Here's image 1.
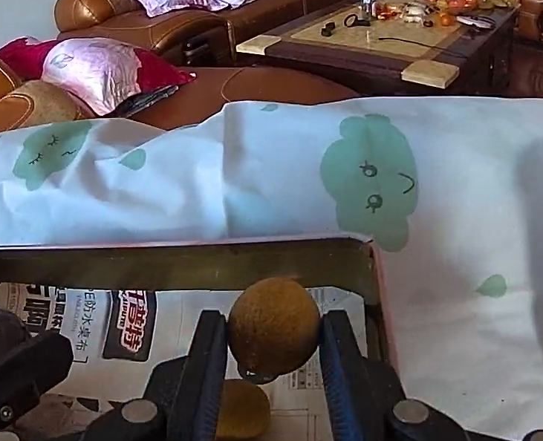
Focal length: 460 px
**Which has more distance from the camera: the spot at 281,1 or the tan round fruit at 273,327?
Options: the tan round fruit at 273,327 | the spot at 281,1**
the spot at 281,1

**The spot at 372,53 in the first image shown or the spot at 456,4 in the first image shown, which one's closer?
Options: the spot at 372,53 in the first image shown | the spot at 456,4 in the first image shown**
the spot at 372,53 in the first image shown

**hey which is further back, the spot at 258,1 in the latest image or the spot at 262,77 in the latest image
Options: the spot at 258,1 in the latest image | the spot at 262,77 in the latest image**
the spot at 258,1 in the latest image

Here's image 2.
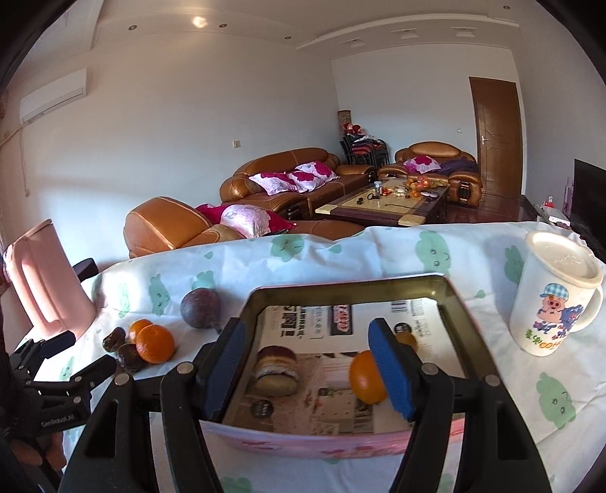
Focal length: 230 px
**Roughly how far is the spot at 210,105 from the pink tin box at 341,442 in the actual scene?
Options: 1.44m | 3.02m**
3.02m

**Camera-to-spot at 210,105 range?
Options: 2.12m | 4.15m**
2.12m

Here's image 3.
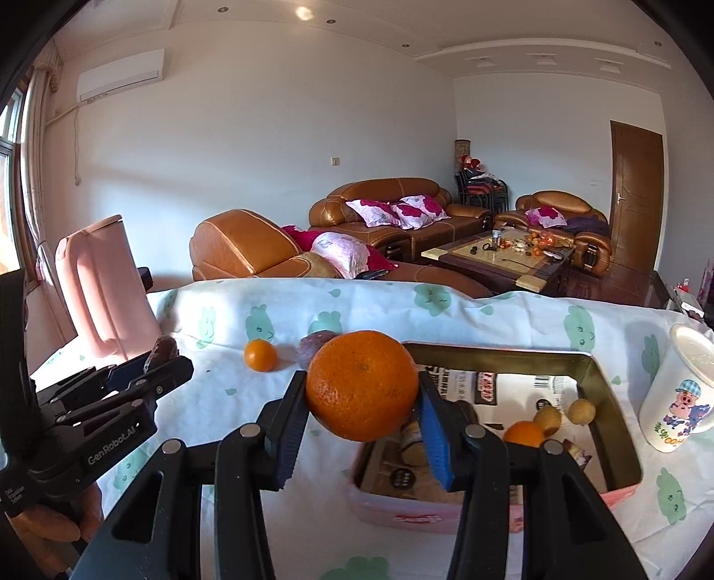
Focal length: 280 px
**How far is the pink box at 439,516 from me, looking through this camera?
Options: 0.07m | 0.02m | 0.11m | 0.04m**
0.11m

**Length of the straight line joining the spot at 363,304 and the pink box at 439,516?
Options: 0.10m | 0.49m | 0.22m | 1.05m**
0.22m

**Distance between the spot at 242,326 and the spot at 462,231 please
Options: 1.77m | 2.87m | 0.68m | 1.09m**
2.87m

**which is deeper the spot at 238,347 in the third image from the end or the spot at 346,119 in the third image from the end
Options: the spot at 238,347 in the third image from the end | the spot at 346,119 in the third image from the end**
the spot at 346,119 in the third image from the end

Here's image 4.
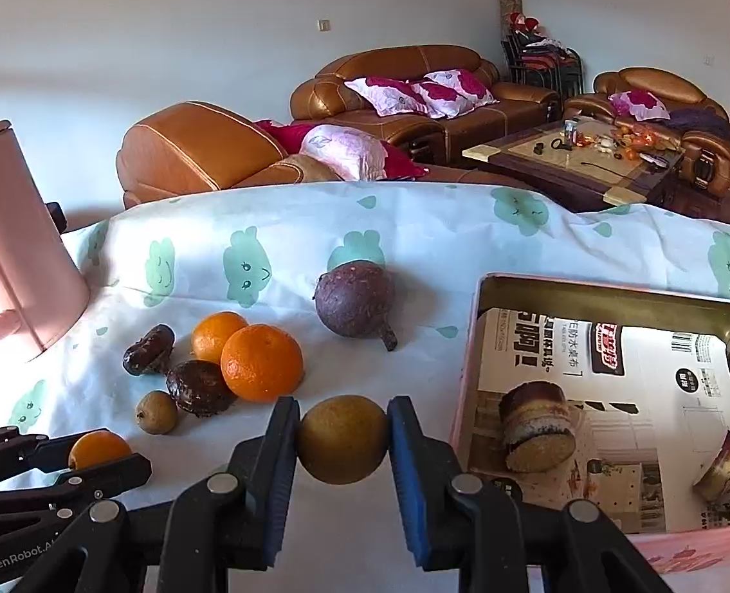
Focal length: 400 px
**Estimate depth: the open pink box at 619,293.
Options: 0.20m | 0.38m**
0.20m

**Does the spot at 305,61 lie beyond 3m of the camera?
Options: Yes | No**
No

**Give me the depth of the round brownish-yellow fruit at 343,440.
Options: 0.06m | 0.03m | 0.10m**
0.10m

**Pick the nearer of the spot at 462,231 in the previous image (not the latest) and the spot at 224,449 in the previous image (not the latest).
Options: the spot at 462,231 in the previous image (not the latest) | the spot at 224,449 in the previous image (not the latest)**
the spot at 224,449 in the previous image (not the latest)

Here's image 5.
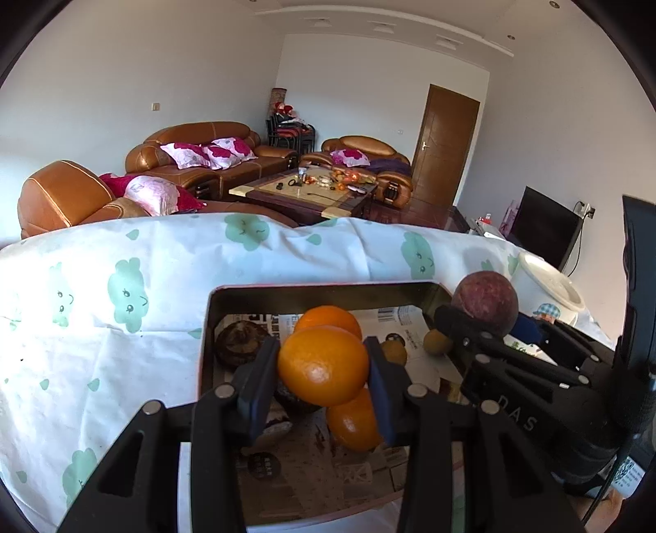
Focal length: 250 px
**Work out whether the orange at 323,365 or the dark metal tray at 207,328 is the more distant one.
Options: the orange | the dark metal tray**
the dark metal tray

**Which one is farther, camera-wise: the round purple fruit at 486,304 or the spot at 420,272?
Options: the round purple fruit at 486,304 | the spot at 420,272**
the spot at 420,272

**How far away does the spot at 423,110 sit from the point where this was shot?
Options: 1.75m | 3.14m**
3.14m

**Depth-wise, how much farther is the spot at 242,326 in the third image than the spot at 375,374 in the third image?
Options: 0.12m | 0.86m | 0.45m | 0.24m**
0.24m

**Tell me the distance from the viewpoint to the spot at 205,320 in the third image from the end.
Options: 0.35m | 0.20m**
0.35m

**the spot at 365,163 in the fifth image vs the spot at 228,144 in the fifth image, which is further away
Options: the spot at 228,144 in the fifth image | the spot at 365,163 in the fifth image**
the spot at 365,163 in the fifth image

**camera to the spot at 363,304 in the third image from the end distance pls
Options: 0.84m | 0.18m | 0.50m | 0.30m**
0.30m

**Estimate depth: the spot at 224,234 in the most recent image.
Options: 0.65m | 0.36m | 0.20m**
0.20m

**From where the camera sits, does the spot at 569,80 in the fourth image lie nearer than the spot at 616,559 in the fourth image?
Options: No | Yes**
No

